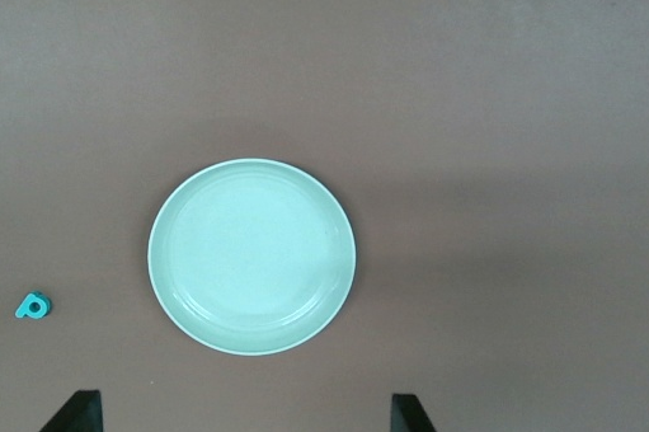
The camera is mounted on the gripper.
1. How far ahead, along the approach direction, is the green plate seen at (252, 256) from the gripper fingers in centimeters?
33.4 cm.
